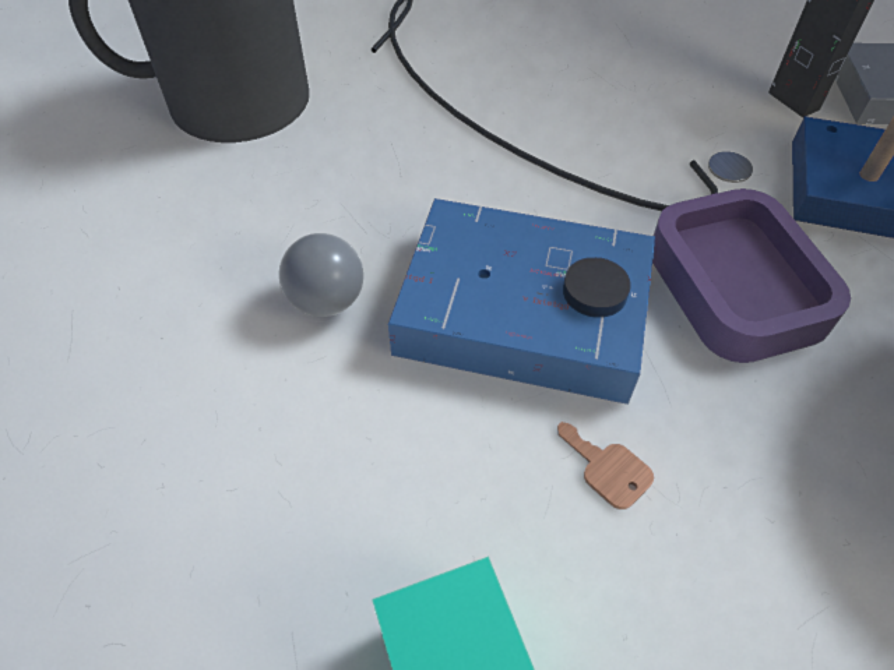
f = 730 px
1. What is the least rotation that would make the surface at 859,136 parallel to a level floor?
0 deg.
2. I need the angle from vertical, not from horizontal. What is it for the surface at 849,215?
0 deg.
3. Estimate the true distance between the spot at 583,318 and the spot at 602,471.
0.068 m.
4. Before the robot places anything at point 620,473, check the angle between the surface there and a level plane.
0 deg.
